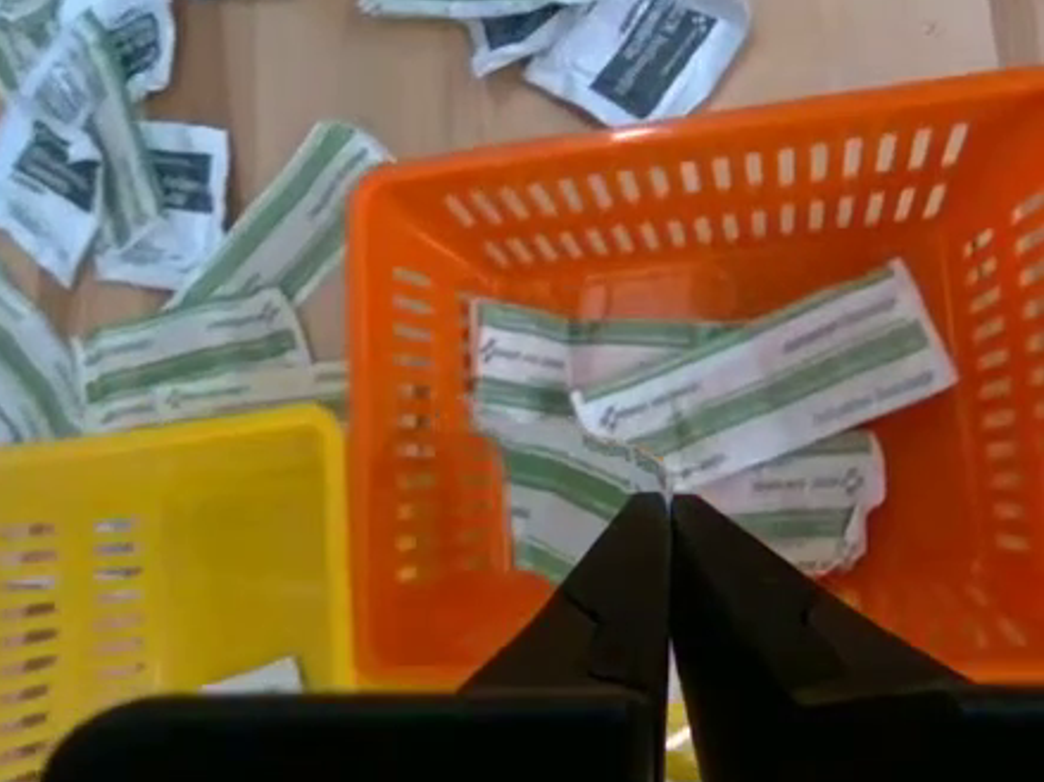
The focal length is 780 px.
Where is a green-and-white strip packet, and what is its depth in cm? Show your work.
Pixel: (833, 362)
Edge pixels: (634, 441), (931, 320)
Size in pixels = √((931 - 634)² + (441 - 320)²) = 321 px
Physical size ≈ 7.8 cm
Depth = focal length × physical size / size in pixels = 780 × 7.8 / 321 = 19.0 cm
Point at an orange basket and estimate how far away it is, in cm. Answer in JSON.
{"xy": [695, 219], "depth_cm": 19.3}
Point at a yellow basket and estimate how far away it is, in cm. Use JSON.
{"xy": [146, 559], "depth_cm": 23.3}
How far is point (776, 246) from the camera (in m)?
0.203
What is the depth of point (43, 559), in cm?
20.7
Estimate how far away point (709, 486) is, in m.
0.198
